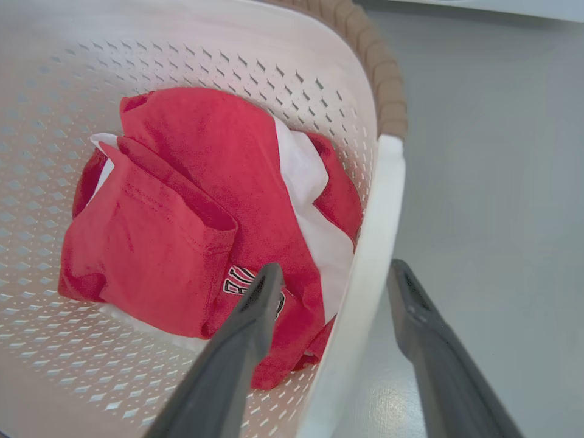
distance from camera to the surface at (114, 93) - 0.236 metres
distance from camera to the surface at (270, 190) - 0.184 metres
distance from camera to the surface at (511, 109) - 0.223 metres
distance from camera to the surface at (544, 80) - 0.214 metres
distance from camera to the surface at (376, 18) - 0.254 metres
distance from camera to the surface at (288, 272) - 0.182 metres
